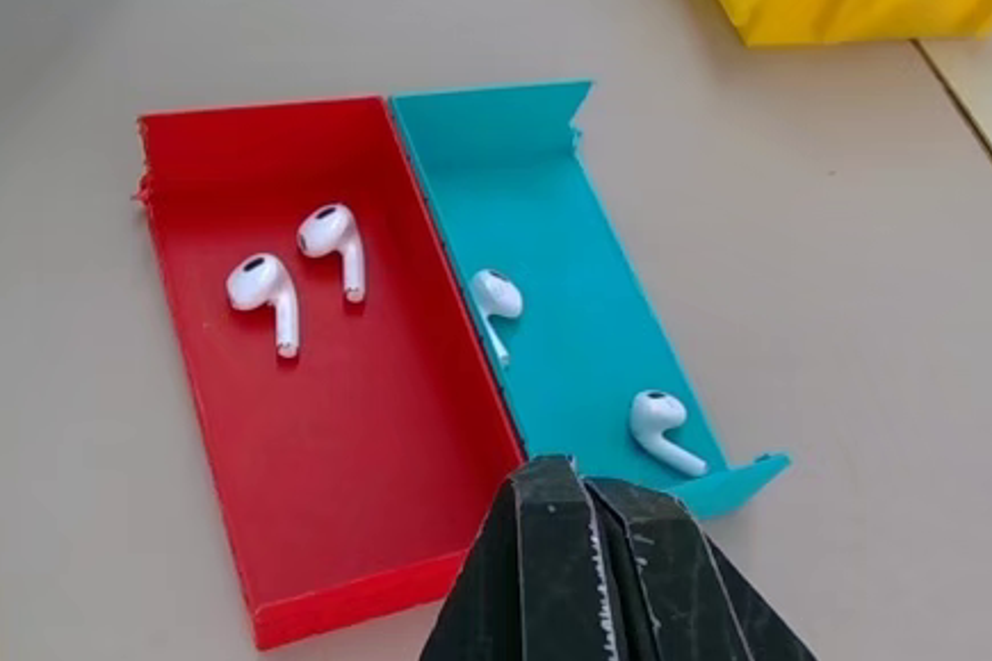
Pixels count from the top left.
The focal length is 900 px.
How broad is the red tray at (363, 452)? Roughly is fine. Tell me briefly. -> Measured across, the red tray at (363, 452) comes to 80 mm.
